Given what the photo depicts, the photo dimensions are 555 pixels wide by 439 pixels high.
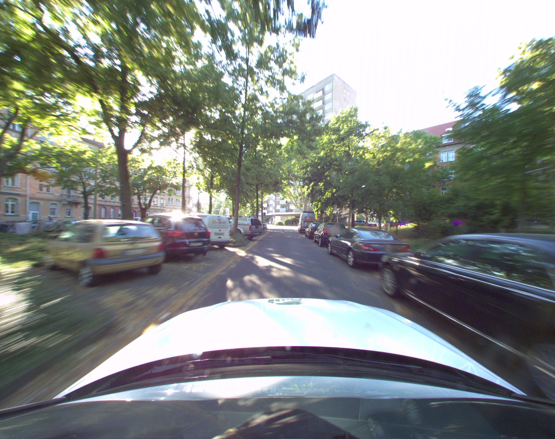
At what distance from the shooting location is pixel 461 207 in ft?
30.6

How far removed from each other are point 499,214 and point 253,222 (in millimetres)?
13548

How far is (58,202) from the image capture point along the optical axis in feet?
113

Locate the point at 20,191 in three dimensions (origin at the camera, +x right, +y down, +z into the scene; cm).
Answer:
(-3495, -375, 2941)

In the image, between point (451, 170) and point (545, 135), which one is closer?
point (545, 135)

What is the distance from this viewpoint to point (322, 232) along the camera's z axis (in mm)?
12275

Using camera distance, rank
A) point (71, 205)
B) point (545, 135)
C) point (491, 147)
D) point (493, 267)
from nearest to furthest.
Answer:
point (493, 267) < point (545, 135) < point (491, 147) < point (71, 205)

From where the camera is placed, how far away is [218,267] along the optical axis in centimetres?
696

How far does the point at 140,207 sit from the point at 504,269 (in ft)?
212

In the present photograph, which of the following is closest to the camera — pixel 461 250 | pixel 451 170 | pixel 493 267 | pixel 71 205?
pixel 493 267

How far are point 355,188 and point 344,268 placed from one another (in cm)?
756

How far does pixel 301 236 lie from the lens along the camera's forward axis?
20.4 m

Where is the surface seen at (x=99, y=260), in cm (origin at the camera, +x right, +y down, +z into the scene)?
(-378, 85, 456)

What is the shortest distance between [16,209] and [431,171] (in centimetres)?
4721

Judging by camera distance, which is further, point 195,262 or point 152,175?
point 152,175

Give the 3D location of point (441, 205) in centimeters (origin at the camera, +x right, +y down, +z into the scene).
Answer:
(920, -80, 1153)

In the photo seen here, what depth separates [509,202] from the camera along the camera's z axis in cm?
756

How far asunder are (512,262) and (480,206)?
9.64 m

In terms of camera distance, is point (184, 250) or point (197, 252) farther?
point (197, 252)

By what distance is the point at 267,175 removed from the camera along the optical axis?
24.0m

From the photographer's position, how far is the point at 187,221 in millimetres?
7679

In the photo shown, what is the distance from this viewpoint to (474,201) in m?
8.75

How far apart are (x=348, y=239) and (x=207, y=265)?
499 centimetres
